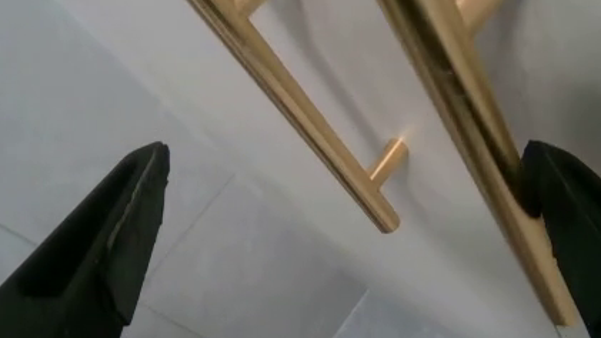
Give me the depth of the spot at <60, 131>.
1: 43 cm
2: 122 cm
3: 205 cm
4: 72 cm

1

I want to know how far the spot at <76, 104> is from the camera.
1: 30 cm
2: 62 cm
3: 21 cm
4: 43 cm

4

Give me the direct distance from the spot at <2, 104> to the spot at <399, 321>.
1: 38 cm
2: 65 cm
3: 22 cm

2

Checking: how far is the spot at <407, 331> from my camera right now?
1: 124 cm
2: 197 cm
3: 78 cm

3

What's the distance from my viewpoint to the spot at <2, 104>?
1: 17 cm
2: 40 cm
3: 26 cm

2

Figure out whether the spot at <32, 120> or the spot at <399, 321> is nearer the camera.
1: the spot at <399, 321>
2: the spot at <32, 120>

2

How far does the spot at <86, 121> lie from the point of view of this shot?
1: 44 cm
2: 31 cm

1

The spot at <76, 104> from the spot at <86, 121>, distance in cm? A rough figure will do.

2 cm.

